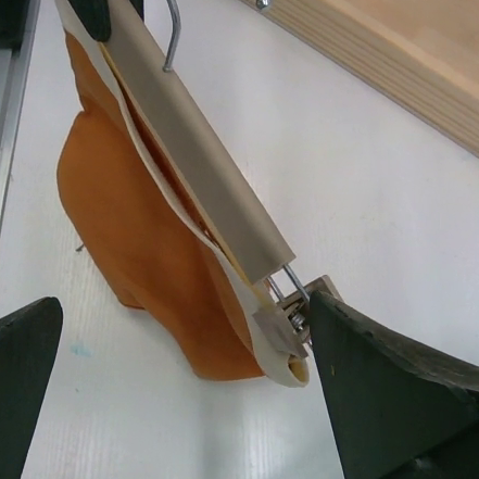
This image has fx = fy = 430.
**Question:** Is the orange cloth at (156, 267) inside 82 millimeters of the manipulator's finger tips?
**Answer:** No

